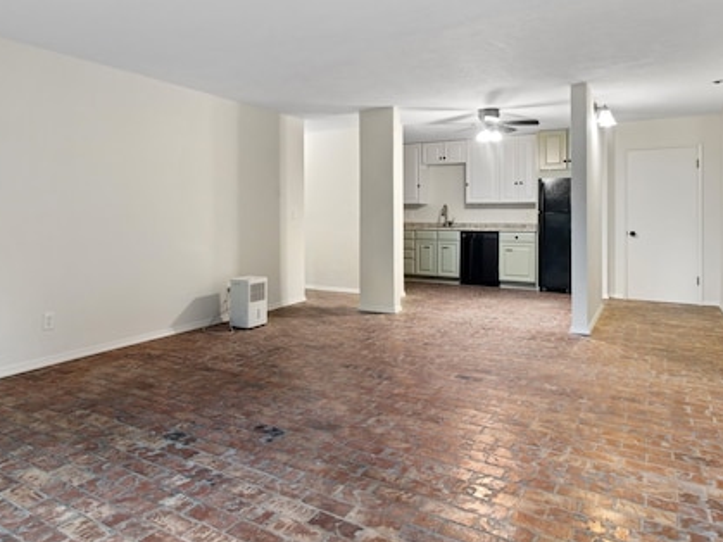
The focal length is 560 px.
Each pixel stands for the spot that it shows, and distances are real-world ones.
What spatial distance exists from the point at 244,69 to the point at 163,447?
3.21 metres

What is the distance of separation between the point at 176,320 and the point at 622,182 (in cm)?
594

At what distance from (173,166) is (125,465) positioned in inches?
133

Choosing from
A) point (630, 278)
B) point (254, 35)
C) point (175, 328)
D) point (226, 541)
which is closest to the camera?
point (226, 541)

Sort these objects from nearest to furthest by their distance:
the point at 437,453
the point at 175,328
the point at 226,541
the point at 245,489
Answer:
the point at 226,541 < the point at 245,489 < the point at 437,453 < the point at 175,328

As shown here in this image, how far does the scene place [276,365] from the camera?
4419 millimetres

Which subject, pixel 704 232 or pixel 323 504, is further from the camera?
pixel 704 232

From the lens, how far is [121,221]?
4.74 metres

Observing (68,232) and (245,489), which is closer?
(245,489)

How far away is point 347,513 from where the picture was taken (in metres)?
2.24

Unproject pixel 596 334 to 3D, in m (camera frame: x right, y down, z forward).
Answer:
(2.20, 0.59, 5.65)

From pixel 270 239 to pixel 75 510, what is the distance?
4.74 m

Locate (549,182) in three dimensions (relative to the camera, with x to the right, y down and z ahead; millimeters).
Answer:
(2746, -1330, 8592)

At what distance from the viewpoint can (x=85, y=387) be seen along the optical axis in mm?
3694

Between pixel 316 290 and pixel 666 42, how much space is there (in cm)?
547

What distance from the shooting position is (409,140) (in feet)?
30.7

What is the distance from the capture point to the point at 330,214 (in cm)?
853

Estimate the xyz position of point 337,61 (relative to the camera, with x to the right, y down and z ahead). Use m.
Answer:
(-0.20, -1.70, 4.47)

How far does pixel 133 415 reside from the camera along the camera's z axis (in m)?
3.23

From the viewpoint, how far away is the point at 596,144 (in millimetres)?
6486

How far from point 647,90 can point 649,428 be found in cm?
385

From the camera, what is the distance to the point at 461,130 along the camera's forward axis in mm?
8300

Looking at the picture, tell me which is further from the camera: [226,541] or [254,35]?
[254,35]
